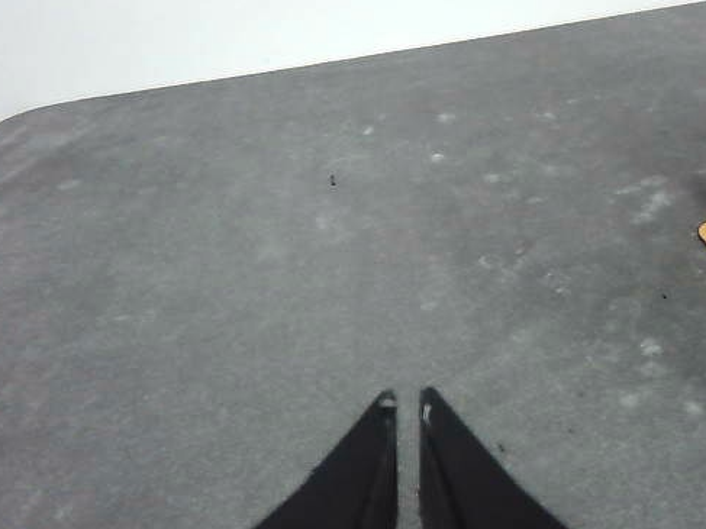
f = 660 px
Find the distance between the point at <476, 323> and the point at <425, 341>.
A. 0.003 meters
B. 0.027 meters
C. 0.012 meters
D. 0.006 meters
B.
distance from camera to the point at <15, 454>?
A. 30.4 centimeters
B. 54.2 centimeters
A.
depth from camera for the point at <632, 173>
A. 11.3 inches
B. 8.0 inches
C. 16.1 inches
C.
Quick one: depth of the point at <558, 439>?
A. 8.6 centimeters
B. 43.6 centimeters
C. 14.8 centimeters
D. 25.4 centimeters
D.
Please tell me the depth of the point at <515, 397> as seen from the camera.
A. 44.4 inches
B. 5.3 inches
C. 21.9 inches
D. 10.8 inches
D.
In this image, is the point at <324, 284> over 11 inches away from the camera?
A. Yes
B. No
A.
